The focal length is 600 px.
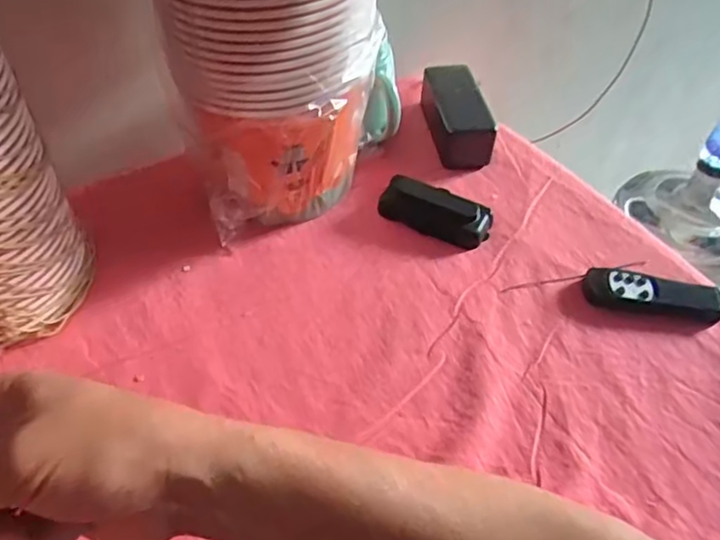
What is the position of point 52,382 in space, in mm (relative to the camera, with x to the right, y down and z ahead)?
(-137, 50, 266)

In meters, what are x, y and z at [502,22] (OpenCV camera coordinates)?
(0.247, -0.430, 1.054)

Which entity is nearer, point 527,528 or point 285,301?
point 527,528

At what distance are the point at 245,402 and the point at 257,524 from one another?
0.601 feet

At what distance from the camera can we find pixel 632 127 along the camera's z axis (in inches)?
51.21

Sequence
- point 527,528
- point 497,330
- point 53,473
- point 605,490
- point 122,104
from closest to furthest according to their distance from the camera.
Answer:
point 53,473 → point 527,528 → point 605,490 → point 497,330 → point 122,104

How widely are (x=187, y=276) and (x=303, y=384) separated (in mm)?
152

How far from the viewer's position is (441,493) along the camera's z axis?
0.299 m

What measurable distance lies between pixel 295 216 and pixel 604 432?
32.2cm

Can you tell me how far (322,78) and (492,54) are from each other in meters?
0.729

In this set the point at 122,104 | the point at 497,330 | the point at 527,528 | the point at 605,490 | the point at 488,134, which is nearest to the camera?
the point at 527,528

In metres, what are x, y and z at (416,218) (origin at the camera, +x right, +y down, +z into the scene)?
(0.055, -0.050, 0.591)

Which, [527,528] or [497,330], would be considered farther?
[497,330]

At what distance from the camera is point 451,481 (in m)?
0.310

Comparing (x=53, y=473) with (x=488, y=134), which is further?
(x=488, y=134)

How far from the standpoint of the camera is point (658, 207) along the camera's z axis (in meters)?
1.212

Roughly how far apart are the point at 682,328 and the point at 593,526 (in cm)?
27.8

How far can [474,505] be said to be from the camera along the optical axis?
0.299 m

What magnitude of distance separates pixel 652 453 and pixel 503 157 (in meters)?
0.345

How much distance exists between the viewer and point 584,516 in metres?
0.308

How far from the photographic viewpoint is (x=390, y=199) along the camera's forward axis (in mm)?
598

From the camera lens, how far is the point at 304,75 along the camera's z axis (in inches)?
17.81

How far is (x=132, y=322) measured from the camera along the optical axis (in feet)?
1.637
